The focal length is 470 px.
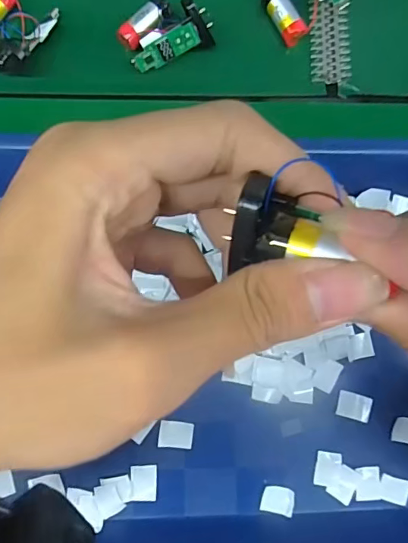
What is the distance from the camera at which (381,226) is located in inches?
4.11

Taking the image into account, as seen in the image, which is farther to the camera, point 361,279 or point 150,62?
point 150,62

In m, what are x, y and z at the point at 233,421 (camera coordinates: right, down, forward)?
(0.018, 0.091, 0.287)

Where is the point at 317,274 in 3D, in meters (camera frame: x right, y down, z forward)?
(0.027, 0.001, 0.110)

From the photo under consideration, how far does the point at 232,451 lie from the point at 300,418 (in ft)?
0.15

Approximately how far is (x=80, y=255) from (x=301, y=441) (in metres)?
0.23

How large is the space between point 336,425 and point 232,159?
224 mm

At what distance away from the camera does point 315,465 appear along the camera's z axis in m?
0.29

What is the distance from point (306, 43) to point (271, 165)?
23.2cm

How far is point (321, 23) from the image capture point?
30.5 cm

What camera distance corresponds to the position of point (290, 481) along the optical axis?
28.8 centimetres

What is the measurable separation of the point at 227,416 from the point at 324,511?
0.08 meters

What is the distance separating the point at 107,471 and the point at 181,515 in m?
0.05

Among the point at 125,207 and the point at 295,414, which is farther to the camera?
the point at 295,414

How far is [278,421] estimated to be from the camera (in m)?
0.29

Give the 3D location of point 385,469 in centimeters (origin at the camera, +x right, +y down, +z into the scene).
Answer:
(11.2, 12.2, 29.1)

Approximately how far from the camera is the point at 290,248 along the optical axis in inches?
4.56

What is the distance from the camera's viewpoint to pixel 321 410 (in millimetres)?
290

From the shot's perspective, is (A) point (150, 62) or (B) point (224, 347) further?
(A) point (150, 62)

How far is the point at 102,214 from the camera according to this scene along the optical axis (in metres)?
0.11

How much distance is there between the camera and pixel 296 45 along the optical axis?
30.6 centimetres
